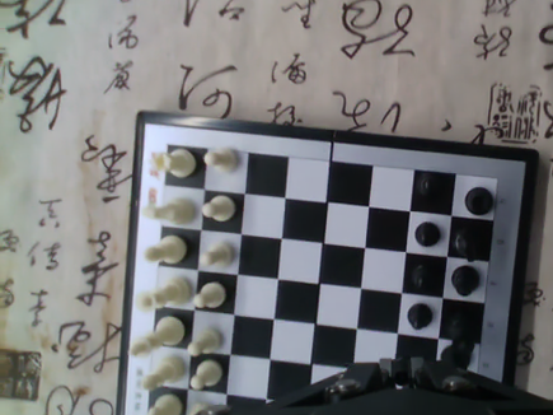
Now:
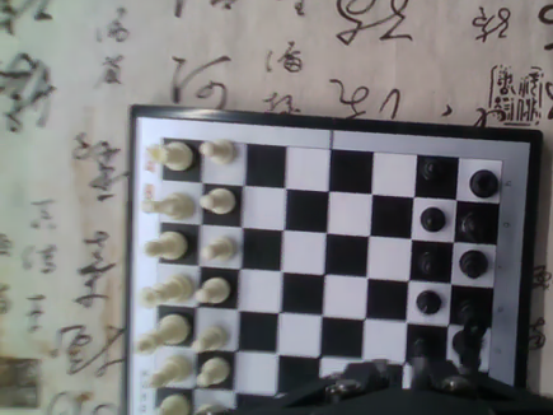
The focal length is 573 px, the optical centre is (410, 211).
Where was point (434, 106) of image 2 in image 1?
[433, 121]
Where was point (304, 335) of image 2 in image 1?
[297, 342]
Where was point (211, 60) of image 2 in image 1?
[218, 69]
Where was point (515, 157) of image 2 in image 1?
[510, 175]
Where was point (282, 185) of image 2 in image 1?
[283, 194]
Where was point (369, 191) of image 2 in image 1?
[366, 204]
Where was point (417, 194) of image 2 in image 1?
[413, 208]
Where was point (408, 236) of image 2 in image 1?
[403, 249]
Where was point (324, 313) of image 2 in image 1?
[318, 321]
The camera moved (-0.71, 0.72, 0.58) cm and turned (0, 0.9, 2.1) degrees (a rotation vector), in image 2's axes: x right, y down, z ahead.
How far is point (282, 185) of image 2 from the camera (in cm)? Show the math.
Same point in image 1: (283, 194)
Lens distortion: small
Corrected for the turn = (283, 194) rotated by (0, -0.9, -2.1) degrees = (273, 199)
Shift in y = 199 - 185 = 14 px
Pixels from centre = 199 - 211 = -12 px
Depth = (focal length * move down - pixels from centre * move ahead) / shift = (573 * 0.72 - (-12) * 0.58) / 14 = (412.56 - (-6.96)) / 14 = 419.52 / 14 = 30.0 cm
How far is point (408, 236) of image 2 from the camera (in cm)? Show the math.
Same point in image 1: (403, 249)
Lens distortion: small
Corrected for the turn = (403, 249) rotated by (0, -0.9, -2.1) degrees = (395, 249)
Shift in x = 395 - 408 = -13 px
Pixels from centre = 395 - 410 = -15 px
Depth = (focal length * move right - pixels from centre * move ahead) / shift = (573 * (-0.71) - (-15) * 0.58) / (-13) = (-406.83 - (-8.7)) / (-13) = -398.13 / (-13) = 30.6 cm
